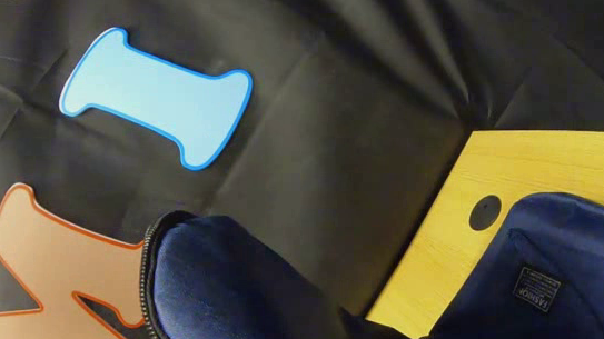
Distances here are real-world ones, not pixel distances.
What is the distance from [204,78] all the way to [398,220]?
1.452 ft

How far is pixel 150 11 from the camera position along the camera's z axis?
1.809 feet

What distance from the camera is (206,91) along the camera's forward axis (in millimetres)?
555

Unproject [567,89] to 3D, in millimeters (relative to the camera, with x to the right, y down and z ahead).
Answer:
(559, -240, 608)

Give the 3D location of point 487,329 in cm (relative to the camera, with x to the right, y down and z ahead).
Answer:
(14.3, 13.6, 22.0)

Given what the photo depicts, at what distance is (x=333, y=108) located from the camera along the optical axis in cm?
59.9

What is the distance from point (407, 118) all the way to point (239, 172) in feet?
1.07

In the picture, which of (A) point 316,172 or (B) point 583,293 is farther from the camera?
(A) point 316,172

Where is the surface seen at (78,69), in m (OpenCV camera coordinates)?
(-0.386, -0.219, 0.507)

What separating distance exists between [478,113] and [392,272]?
0.43 meters

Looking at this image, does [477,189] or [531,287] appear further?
[477,189]

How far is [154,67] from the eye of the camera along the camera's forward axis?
0.54 m

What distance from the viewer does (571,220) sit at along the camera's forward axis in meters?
0.22

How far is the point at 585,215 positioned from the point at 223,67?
1.796ft

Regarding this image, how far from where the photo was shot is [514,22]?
626 millimetres

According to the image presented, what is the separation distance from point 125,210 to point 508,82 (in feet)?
2.64

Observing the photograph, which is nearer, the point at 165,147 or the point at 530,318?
the point at 530,318

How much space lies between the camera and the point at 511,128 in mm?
694

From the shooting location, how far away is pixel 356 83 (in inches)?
24.26

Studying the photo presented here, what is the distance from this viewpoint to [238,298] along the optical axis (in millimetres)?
101

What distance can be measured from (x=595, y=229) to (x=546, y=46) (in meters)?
0.65
